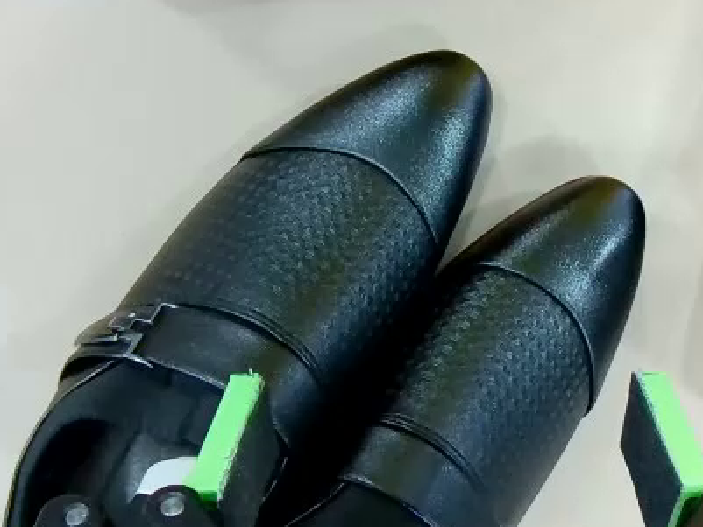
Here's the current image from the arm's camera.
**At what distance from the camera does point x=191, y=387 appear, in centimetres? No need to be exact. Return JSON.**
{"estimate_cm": 17}

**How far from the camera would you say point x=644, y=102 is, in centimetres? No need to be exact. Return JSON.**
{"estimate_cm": 27}

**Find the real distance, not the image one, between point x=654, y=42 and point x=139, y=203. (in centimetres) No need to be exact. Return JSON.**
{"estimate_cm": 26}

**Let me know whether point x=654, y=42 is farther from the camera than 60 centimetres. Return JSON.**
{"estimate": false}

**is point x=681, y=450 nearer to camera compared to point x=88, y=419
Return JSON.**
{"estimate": true}

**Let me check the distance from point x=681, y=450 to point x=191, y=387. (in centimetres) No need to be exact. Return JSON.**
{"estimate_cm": 13}

